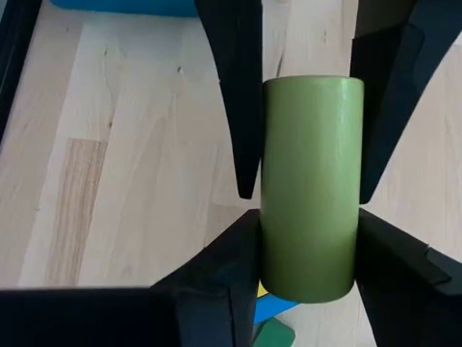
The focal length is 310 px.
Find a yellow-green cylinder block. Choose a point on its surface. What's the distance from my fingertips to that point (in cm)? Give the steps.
Where the fingertips would meet: pixel (300, 226), depth: about 10.9 cm
Yellow-green cylinder block: pixel (310, 183), depth: about 8.2 cm
Forward = object depth - fingertip depth = 8.2 - 10.9 = -2.7 cm
Right of the fingertips: about 0.0 cm
Down from the fingertips: about -1.6 cm
Total distance = sqrt(forward^2 + right^2 + down^2) = sqrt((-2.7)^2 + 0.0^2 + (-1.6)^2) = 3.1 cm
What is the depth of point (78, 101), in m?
0.269
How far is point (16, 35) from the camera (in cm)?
28.1
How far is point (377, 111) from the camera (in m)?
0.086
